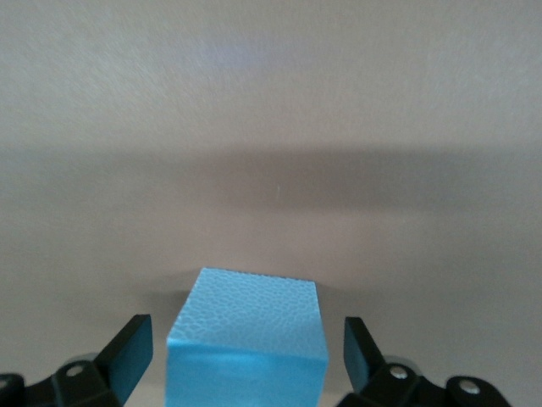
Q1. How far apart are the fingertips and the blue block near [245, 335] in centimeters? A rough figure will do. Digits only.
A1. 4

